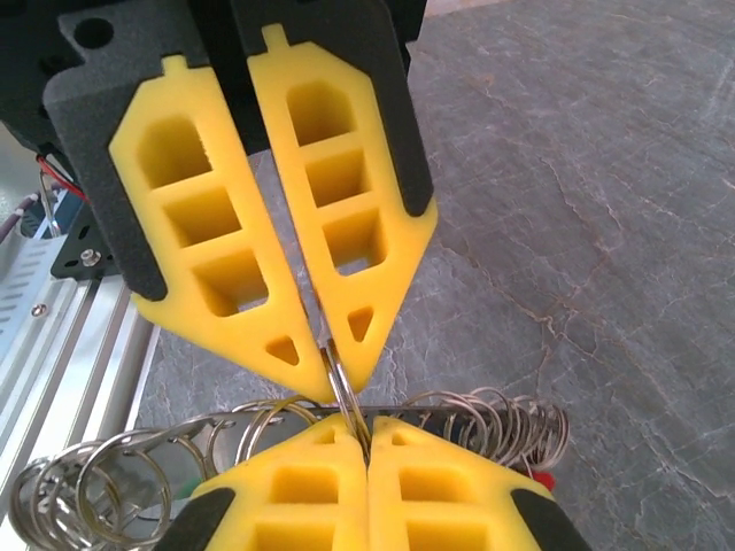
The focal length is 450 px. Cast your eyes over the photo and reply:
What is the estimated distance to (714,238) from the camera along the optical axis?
27.0cm

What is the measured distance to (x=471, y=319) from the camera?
262mm

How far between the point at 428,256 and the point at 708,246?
0.167m

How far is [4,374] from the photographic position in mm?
294

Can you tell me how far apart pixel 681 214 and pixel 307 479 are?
307 millimetres

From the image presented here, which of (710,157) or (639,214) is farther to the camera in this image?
(710,157)

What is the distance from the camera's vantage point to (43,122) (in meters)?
0.096

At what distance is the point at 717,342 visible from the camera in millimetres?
229

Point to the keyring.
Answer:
[341, 385]

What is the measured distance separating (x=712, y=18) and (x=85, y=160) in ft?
1.853

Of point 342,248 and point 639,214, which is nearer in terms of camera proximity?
point 342,248

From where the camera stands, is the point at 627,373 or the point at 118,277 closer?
the point at 627,373

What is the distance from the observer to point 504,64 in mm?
440

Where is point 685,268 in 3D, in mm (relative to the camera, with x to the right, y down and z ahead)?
(183, -2, 260)

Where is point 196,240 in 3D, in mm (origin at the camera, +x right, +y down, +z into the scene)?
(-33, -6, 85)

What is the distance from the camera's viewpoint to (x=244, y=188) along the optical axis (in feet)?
0.252

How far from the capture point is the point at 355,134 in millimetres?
80

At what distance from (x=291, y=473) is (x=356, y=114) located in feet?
0.202
